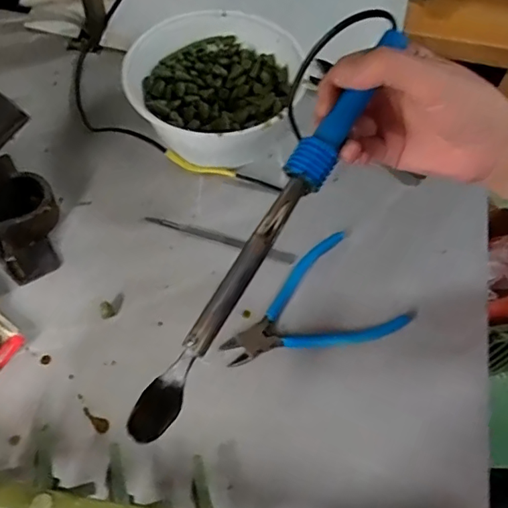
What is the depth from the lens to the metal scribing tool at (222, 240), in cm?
45.8
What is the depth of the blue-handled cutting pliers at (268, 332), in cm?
41.6
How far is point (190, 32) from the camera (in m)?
0.458
